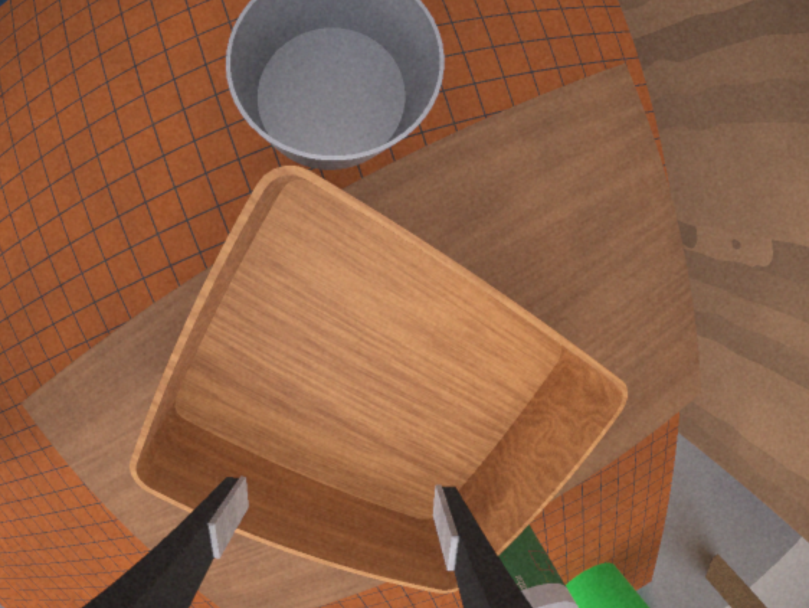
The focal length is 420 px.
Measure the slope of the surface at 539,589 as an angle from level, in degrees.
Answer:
90
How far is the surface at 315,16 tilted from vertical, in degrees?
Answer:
0
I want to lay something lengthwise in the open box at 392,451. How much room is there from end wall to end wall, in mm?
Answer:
214
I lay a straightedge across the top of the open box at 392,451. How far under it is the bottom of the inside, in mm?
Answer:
72
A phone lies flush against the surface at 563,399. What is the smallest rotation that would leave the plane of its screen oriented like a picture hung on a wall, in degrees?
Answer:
0
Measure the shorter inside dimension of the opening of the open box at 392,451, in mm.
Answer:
172
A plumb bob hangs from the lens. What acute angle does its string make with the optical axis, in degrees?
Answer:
19
